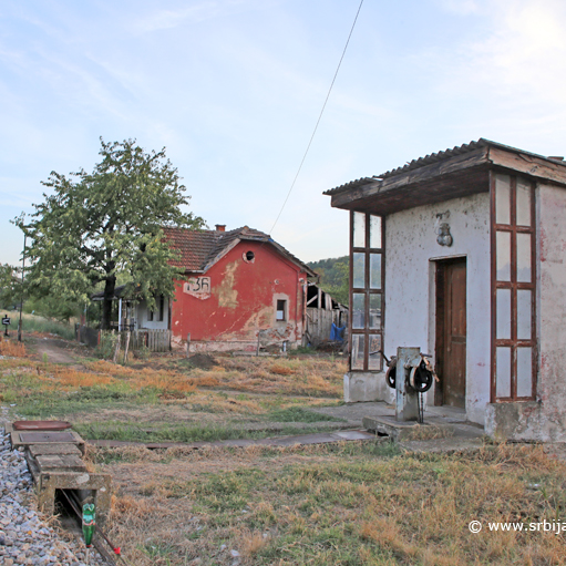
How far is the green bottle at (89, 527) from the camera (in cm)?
433.6
